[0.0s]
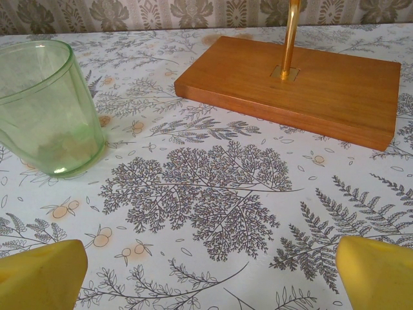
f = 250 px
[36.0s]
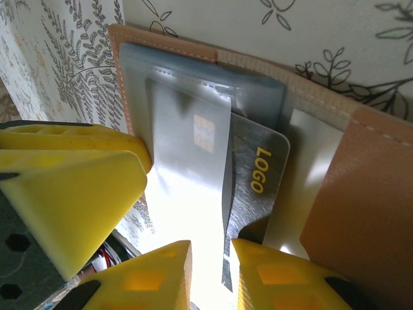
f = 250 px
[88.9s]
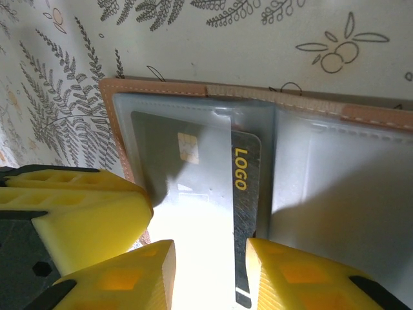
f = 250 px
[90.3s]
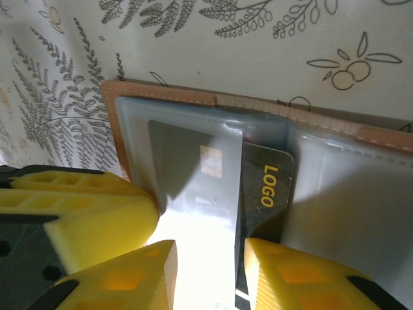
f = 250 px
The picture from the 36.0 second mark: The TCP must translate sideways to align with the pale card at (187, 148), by 0.9 centimetres left.
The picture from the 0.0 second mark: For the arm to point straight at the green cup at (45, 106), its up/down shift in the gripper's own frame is 3.0 centimetres up.
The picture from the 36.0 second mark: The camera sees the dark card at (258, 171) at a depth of 7.5 centimetres.
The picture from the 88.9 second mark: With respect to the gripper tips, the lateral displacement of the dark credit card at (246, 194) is 1.2 centimetres right.
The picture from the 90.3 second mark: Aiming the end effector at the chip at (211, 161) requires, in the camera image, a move up.
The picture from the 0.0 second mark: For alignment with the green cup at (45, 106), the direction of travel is left.
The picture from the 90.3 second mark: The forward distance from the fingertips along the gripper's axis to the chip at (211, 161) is 1.4 centimetres.
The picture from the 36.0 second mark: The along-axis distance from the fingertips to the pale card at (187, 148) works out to 1.7 centimetres.
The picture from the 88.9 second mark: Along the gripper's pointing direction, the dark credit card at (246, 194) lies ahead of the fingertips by 0.5 centimetres.
